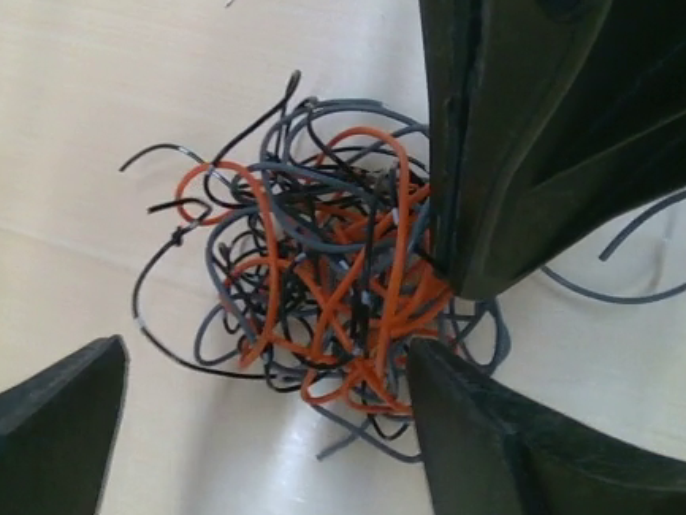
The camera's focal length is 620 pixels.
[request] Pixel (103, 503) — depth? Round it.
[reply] 8 inches
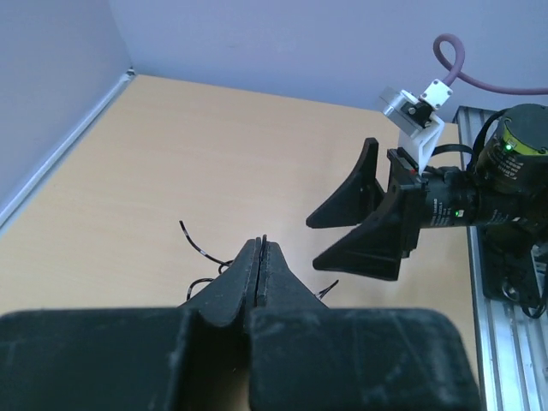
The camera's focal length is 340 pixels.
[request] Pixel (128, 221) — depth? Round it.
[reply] 21 inches
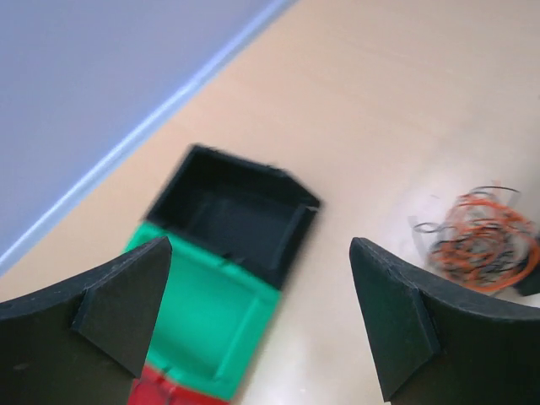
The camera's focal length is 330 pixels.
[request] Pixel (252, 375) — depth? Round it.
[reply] 15 inches
